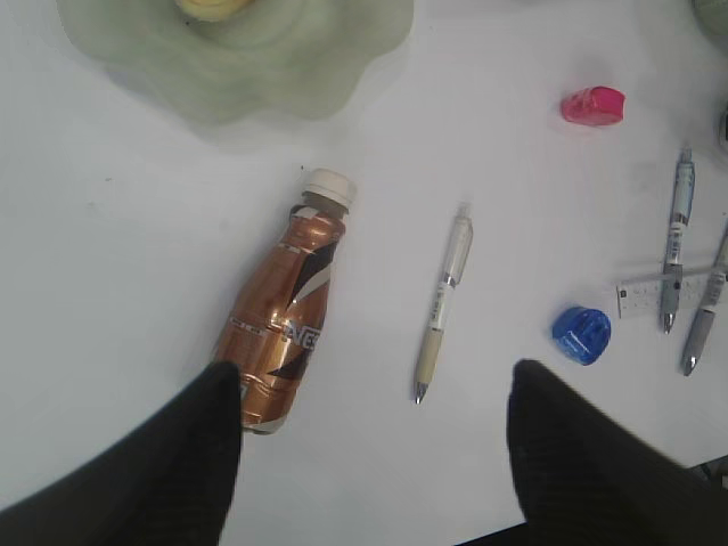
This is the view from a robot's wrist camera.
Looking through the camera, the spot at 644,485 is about 7.5 centimetres away.
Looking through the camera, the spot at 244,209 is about 37.7 centimetres away.
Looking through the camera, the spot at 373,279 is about 39.9 centimetres away.
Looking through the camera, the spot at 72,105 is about 35.1 centimetres away.
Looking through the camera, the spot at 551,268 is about 43.1 centimetres away.
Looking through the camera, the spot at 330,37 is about 37.5 centimetres away.
